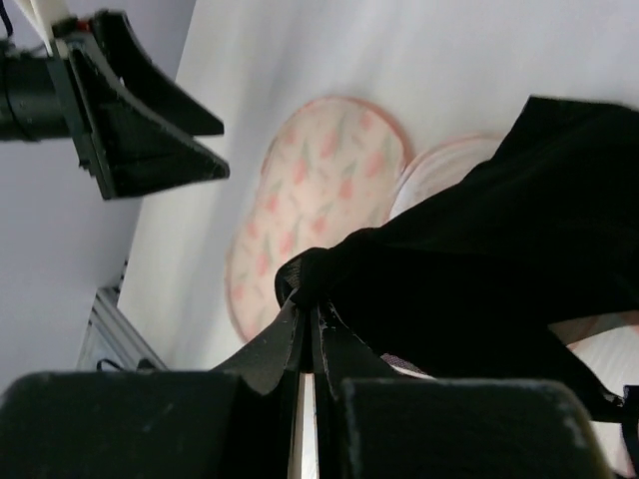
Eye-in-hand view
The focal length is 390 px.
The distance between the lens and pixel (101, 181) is 258 millimeters.
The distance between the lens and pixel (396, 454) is 30 millimeters.
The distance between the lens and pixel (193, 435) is 31 millimeters.
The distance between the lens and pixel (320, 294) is 131 millimeters.
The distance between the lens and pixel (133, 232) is 745 millimeters.
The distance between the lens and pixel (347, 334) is 97 millimeters.
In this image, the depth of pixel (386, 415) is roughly 32 millimeters.
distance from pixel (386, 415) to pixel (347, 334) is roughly 66 millimeters
